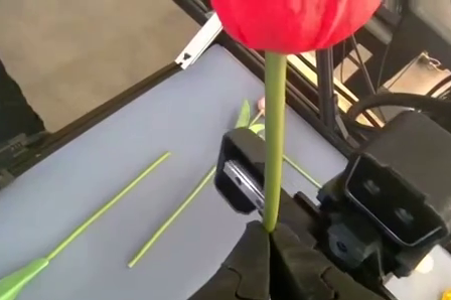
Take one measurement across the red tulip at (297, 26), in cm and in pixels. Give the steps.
True span ≈ 3.2 cm
Endpoints: (223, 26), (360, 26)
Span in pixels = 360 - 223 = 137 px
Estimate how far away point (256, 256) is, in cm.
7.9
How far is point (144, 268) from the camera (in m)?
0.324
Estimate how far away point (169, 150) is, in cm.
40.2
